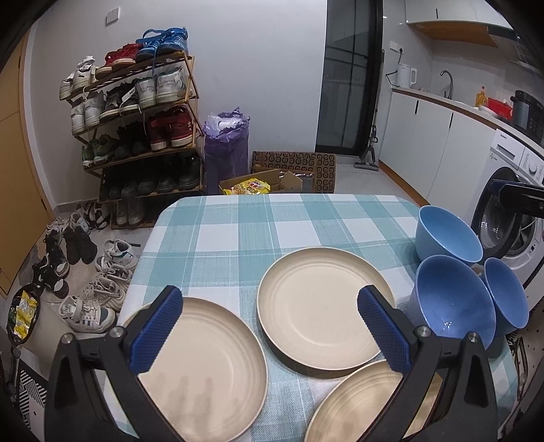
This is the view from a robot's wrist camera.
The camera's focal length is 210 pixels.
**distance from camera to the spot at [133, 200], in meters?**
About 1.009m.

**Point to the checked tablecloth, then give the depth in meters.**
[238, 231], 0.396m

